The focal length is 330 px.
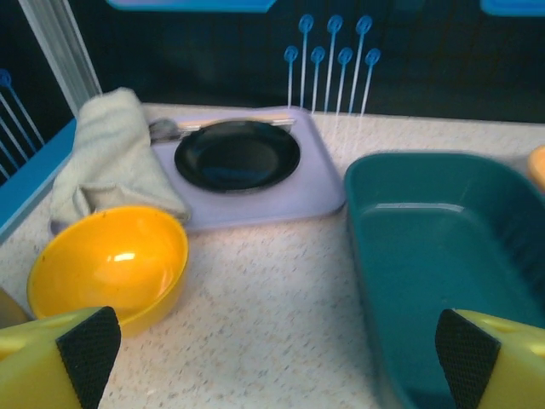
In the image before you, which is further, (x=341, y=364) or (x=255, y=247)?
(x=255, y=247)

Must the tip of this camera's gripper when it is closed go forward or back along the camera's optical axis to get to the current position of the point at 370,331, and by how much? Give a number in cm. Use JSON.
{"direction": "forward", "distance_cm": 12.6}

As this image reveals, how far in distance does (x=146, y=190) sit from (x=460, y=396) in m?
0.324

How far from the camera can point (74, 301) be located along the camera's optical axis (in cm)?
25.0

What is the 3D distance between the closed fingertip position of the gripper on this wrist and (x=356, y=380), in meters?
0.177

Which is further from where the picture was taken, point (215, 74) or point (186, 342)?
point (215, 74)

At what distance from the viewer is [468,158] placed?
315 mm

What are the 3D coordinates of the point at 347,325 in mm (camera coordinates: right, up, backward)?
(59, -97, -262)

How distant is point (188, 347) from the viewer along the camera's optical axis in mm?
252

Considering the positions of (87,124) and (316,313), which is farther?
(87,124)

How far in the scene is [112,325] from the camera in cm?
9.0

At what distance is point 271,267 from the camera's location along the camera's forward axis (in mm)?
304

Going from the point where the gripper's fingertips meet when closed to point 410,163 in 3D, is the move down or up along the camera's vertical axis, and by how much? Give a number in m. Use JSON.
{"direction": "up", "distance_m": 0.074}

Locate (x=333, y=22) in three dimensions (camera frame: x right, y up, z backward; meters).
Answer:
(0.078, 0.233, -0.423)

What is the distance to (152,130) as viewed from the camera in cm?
45.2

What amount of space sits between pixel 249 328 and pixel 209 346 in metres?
0.034

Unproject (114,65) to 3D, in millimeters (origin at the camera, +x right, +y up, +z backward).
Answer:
(-241, 212, -502)

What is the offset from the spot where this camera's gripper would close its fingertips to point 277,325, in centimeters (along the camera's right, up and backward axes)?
(0.3, -6.2, -17.1)

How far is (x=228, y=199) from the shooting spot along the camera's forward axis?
0.362 meters

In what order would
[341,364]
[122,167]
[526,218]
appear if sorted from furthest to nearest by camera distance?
[122,167] → [526,218] → [341,364]

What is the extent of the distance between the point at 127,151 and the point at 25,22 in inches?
8.74

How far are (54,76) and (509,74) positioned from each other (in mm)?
632

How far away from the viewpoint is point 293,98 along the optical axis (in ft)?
1.641

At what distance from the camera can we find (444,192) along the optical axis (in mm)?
339

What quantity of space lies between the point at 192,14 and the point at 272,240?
0.328m

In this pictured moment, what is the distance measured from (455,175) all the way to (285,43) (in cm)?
27.9

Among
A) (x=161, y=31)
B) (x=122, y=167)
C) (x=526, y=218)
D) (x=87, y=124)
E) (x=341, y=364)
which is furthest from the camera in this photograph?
(x=161, y=31)
